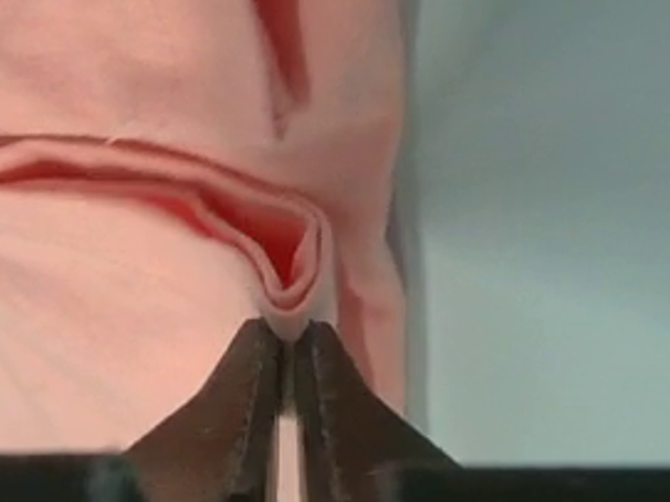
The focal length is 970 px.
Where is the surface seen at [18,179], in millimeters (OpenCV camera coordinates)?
(-67, -15, 202)

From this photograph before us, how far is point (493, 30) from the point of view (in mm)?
135

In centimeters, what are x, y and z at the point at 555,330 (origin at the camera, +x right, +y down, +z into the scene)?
(4.1, 1.5, 18.6)

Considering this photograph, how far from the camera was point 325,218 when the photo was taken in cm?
16.2

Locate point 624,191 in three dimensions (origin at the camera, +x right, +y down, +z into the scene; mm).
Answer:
(44, -9, 147)

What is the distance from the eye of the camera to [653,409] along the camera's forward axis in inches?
7.41

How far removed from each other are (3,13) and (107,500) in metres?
0.159

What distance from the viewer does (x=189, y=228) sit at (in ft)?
0.573

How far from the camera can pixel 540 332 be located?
0.189m

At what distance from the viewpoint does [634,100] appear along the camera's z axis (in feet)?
0.434

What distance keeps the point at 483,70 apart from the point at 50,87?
0.085 m

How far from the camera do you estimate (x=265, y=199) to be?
6.46 inches

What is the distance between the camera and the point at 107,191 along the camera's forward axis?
186 mm

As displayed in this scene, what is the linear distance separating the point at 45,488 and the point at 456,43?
11.8 centimetres

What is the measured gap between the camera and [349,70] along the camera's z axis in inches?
5.79
